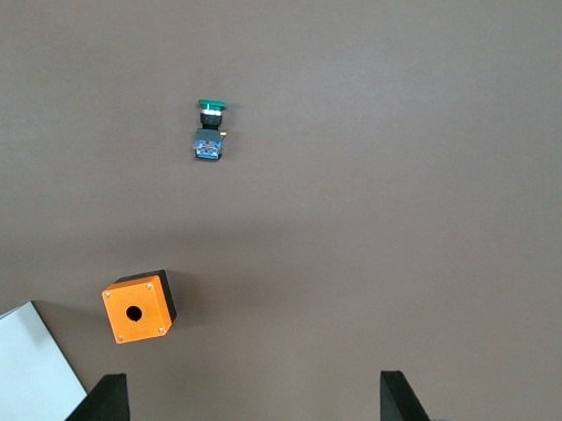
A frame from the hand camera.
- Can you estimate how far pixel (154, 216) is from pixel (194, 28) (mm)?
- 265 millimetres.
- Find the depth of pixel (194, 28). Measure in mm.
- 581 millimetres.
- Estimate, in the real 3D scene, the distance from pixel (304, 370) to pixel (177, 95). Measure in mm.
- 450 millimetres.
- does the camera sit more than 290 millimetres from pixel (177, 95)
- Yes.
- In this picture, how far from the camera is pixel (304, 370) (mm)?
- 656 millimetres.
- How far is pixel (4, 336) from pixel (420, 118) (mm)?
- 630 millimetres.
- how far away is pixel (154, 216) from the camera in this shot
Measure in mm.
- 621 millimetres.
